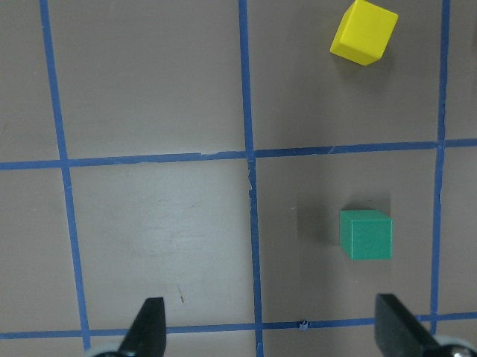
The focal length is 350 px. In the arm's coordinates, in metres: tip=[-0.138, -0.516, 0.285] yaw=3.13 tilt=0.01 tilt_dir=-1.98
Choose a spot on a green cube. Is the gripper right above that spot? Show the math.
Green cube: pixel (365, 228)
Going straight down, the gripper lands at: (251, 200)
Offset right in the image: about 0.131 m
Offset up in the image: about -0.028 m
Image right, in the arm's axes = (cos(yaw), sin(yaw)) = (cos(3.13), sin(3.13)) = (-1.000, 0.012)
Image up, in the arm's axes = (-sin(yaw), cos(yaw)) = (-0.012, -1.000)
Move = offset right * image right + offset up * image up = 0.131 * (-1.000, 0.012) + (-0.028) * (-0.012, -1.000) = (-0.131, 0.030) m
New position = tip + move = (-0.138, -0.516) + (-0.131, 0.030) = (-0.269, -0.486) m
Distance to move = sqrt((-0.131)^2 + 0.030^2) = 0.134 m
Lined up (within 0.02 m)? 0.134 >= 0.02, so no
